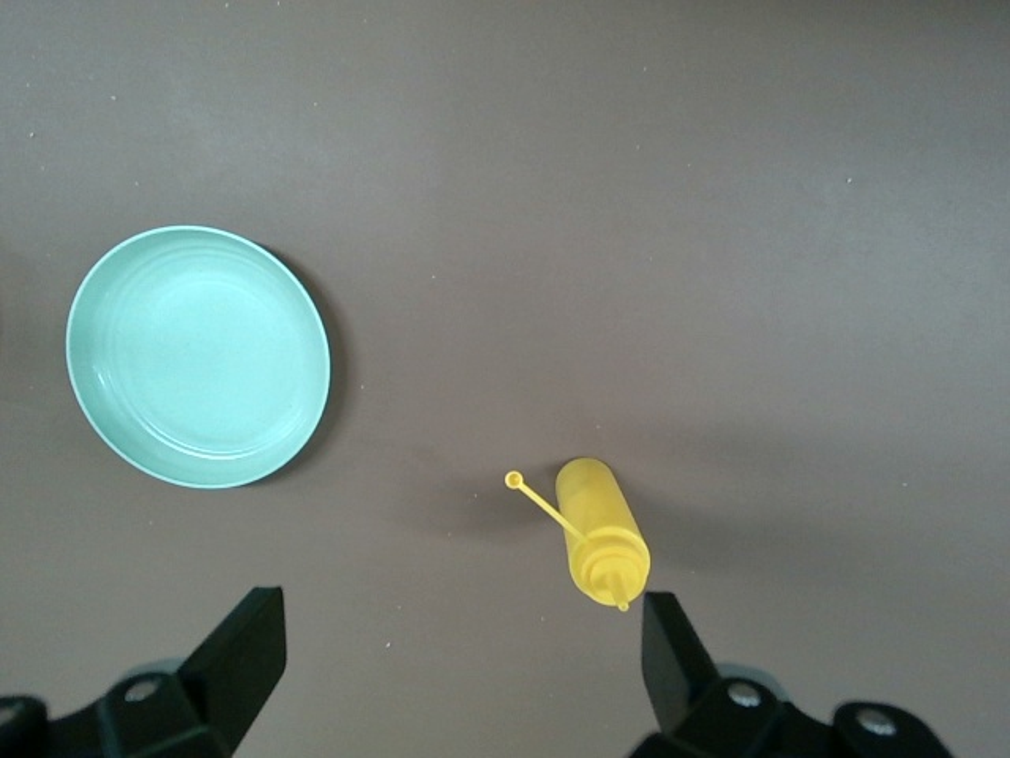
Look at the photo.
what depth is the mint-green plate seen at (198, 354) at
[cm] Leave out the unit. 47.2
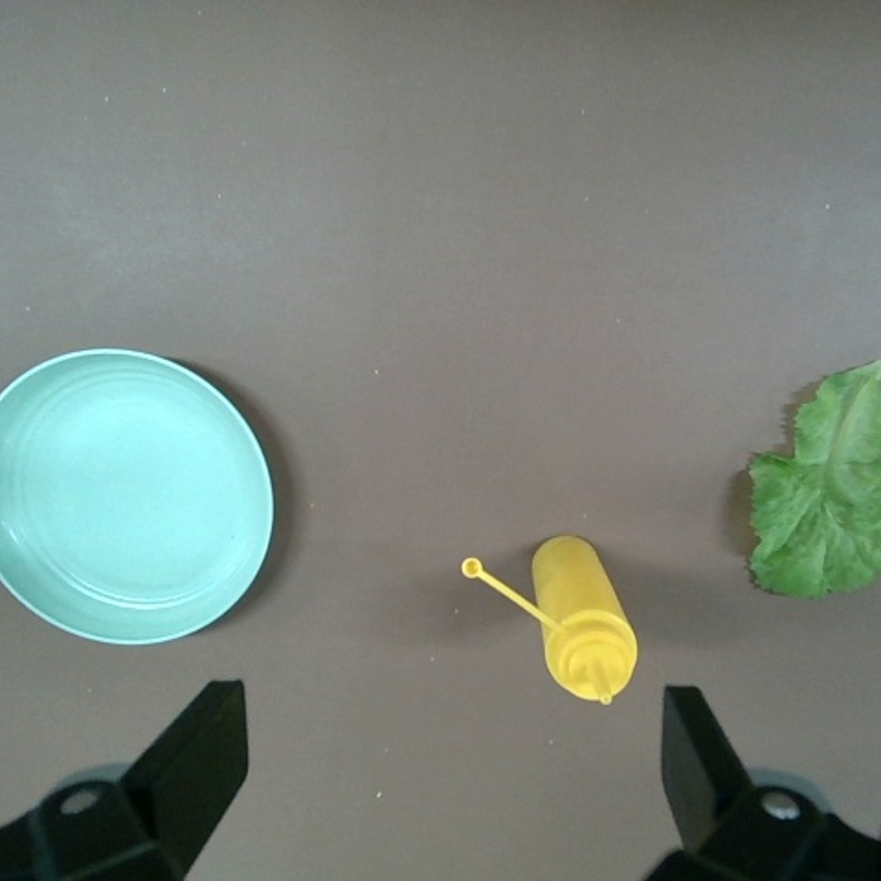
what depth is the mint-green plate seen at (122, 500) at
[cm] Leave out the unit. 48.1
